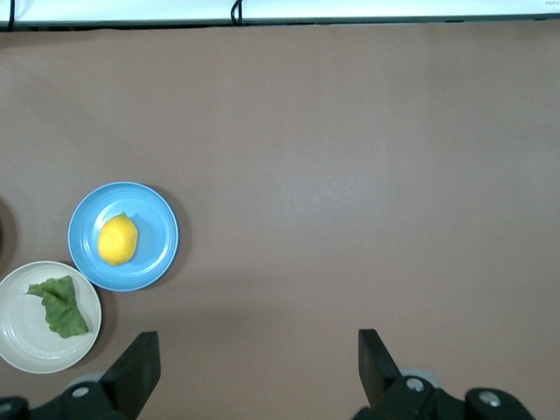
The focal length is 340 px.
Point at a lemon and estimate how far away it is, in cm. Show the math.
Position in the image: (117, 241)
Opposite edges: (107, 221), (127, 261)
Span in the image = √((127 − 107)² + (261 − 221)²) = 45 px
Actual span ≈ 7.7 cm
Distance = focal length × actual span / span in the image = 340 × 7.7 / 45 = 58.2 cm
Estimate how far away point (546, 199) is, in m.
0.648
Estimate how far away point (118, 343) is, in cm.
62.9
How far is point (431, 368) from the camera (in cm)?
63.4
